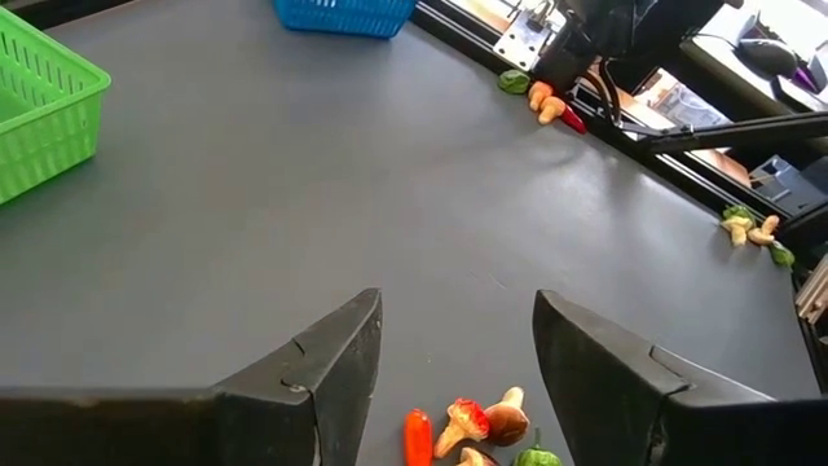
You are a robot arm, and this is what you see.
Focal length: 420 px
Q: Pulled directly away from the camera, would the red chili at (418,425) lead the way ahead of the green pepper at (512,82)?
A: no
Q: Would a small leftward step of the gripper, as seen by the wrist camera, shrink its side-to-side gap to the green pepper at (512,82)?
A: no
Q: Would the green pepper at (512,82) lead if the green pepper at (512,82) and the red chili at (418,425) got reeled in toward the camera together?
A: no
